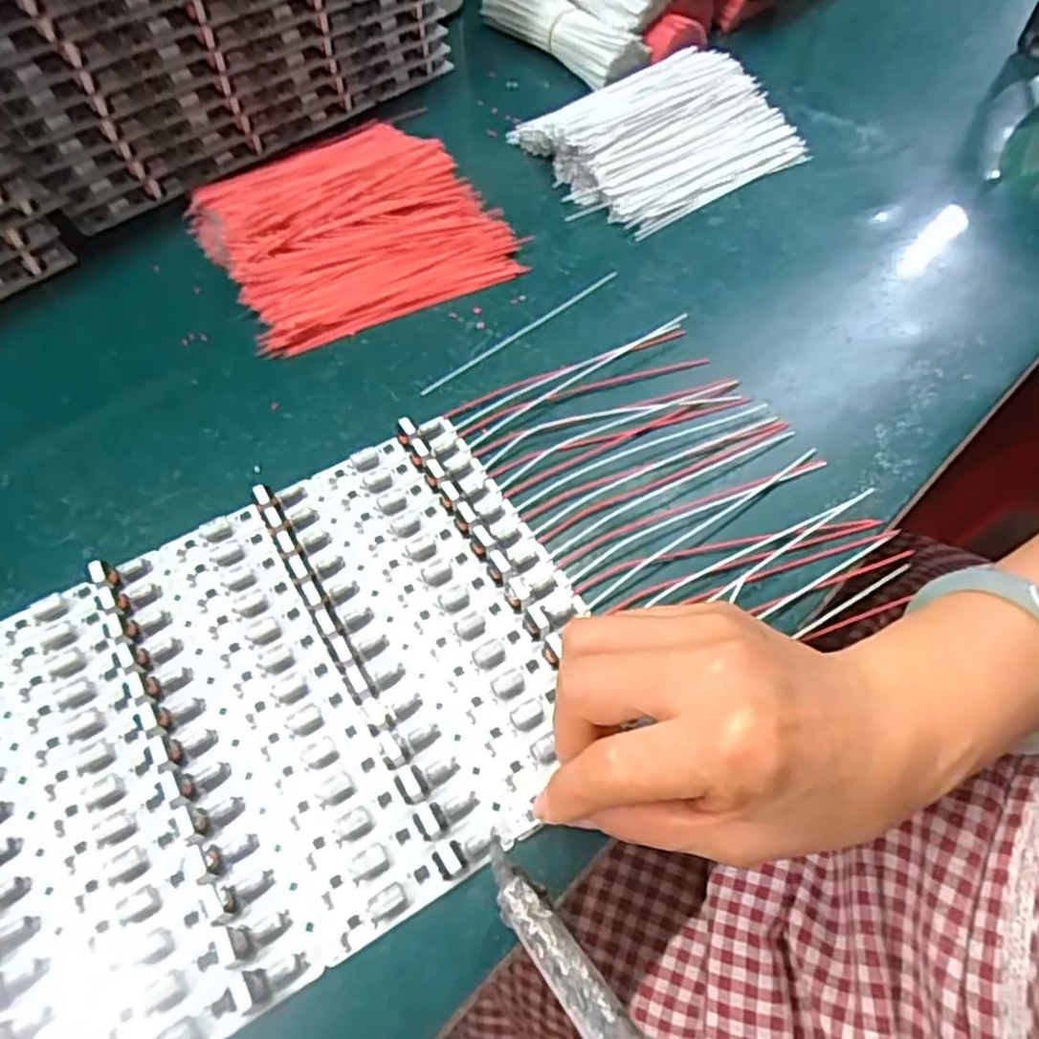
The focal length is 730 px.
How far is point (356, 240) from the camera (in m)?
0.423
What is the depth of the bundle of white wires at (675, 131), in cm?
48.4
